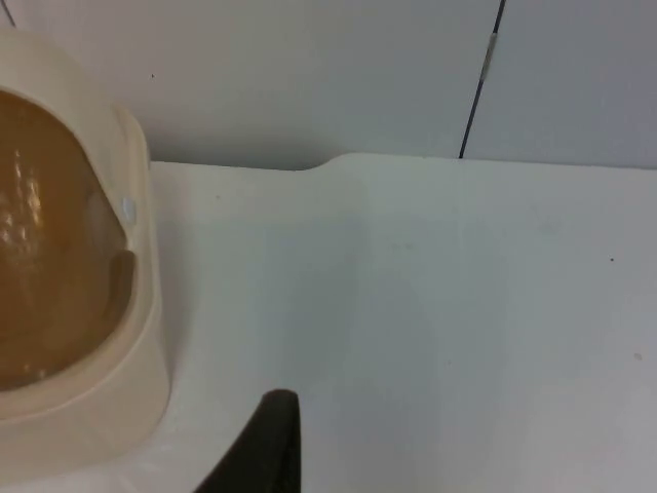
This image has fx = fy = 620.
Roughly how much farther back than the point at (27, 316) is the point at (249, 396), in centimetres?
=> 15.5
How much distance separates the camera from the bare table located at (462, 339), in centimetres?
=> 50.9
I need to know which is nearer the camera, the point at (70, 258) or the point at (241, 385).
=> point at (70, 258)
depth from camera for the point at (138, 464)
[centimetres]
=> 45.1
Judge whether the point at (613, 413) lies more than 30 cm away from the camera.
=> Yes.
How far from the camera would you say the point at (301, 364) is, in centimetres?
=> 49.6
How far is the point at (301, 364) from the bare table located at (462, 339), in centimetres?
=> 13.2
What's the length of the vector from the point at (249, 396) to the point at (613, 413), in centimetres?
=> 27.4
